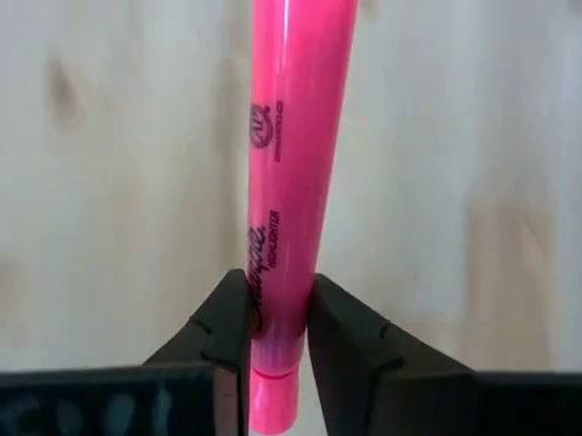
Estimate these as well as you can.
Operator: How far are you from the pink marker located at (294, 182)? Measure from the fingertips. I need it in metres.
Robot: 0.044 metres
